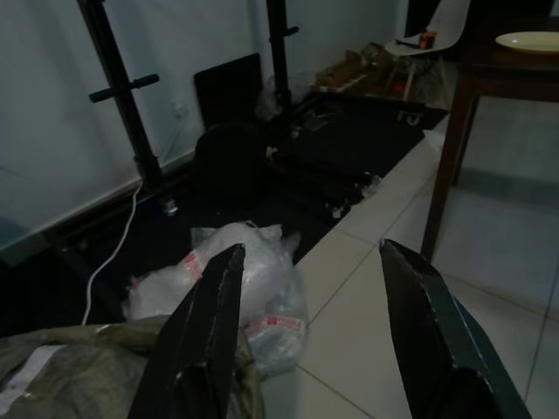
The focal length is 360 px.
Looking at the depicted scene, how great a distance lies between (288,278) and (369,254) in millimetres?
311

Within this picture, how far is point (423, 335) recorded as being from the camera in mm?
80

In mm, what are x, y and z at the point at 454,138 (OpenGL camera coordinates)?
(431, 168, -905)

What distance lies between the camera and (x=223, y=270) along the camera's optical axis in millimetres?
93

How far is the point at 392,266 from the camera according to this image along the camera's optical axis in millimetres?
104

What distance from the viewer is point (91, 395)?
0.514 m

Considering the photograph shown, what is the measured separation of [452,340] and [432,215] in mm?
1065

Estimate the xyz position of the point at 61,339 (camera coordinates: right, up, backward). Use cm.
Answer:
(-35.6, -21.6, -57.5)

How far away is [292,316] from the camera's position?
1051 millimetres

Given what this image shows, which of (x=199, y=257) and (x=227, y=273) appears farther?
(x=199, y=257)

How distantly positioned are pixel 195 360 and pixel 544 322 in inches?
46.78

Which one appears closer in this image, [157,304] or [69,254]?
[157,304]

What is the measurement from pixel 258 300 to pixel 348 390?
1.060ft

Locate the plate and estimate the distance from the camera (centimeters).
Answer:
(527,41), 88.2 centimeters

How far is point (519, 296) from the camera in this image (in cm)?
104.3

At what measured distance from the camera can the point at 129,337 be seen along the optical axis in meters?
0.615

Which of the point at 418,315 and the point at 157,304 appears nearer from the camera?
the point at 418,315

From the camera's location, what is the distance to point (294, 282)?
120.1 cm
